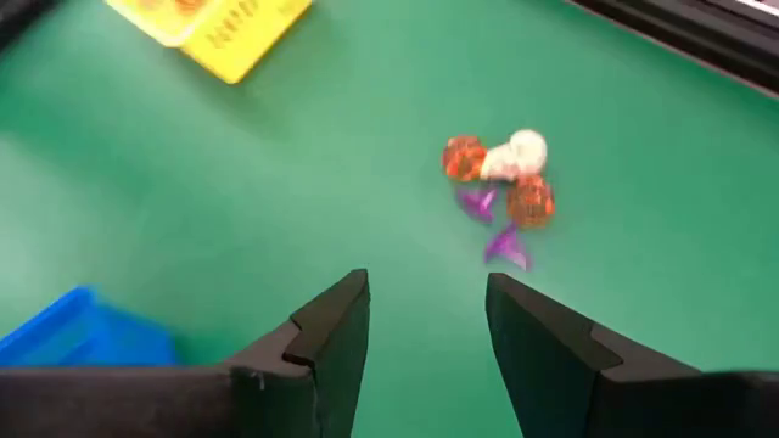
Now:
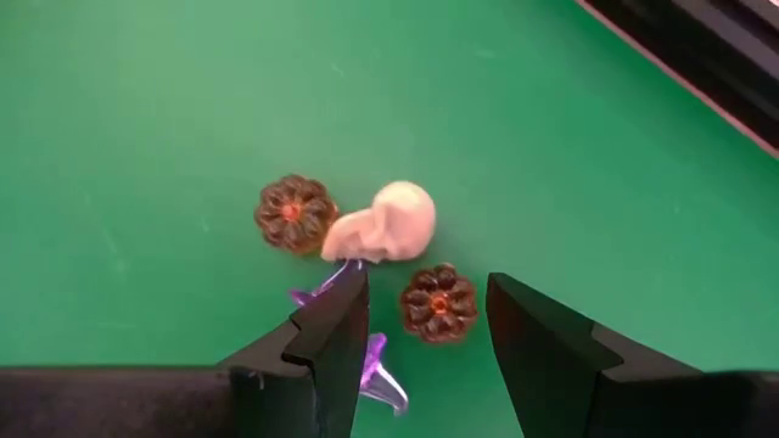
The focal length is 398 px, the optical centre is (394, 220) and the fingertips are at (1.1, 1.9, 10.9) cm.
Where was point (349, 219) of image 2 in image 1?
[496, 151]
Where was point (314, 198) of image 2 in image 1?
[472, 147]
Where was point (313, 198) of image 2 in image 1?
[472, 147]
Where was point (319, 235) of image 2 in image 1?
[477, 165]
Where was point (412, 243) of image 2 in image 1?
[533, 163]
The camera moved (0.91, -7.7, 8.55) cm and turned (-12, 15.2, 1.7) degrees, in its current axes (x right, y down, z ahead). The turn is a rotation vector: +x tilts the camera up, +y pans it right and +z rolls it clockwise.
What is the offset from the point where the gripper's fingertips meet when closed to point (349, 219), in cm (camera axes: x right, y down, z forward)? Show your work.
Same point in image 1: (496, 151)
Lens distortion: small
With the camera's turn undone = (496, 151) rotated by (12, -15.2, -1.7) degrees = (387, 62)
Shift in y = 62 - 219 = -157 px
Pixels from centre = 62 - 220 = -158 px
Depth = (focal length * move down - pixels from centre * move ahead) / shift = (398 * (-7.7) - (-158) * 8.55) / (-157) = (-3064.6 - (-1350.9)) / (-157) = -1713.7 / (-157) = 10.9 cm
Right of the camera = (x - centre x) * depth / focal length = (349 - 394) * 10.9 / 398 = -1.2 cm
Down from the camera = (y - centre y) * depth / focal length = (219 - 220) * 10.9 / 398 = 0.0 cm
Offset = (right, down, depth) - fingertips = (-1.2, 0.0, 10.9) - (1.1, 1.9, 10.9) = (-2.3, -1.9, 0.0) cm
Is that point where the fingertips would close? maybe
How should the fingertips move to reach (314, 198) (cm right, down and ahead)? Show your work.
Same point in image 1: (472, 147)
Lens distortion: small
With the camera's turn undone = (472, 147) rotated by (12, -15.2, -1.7) degrees = (363, 57)
Shift in y = 57 - 198 = -141 px
Pixels from centre = 57 - 220 = -163 px
Depth = (focal length * move down - pixels from centre * move ahead) / shift = (398 * (-7.7) - (-163) * 8.55) / (-141) = (-3064.6 - (-1393.65)) / (-141) = -1670.95 / (-141) = 11.9 cm
Right of the camera = (x - centre x) * depth / focal length = (314 - 394) * 11.9 / 398 = -2.4 cm
Down from the camera = (y - centre y) * depth / focal length = (198 - 220) * 11.9 / 398 = -0.7 cm
Offset = (right, down, depth) - fingertips = (-2.4, -0.7, 11.9) - (1.1, 1.9, 10.9) = (-3.5, -2.6, 1.0) cm
Is that point where the fingertips would close? no
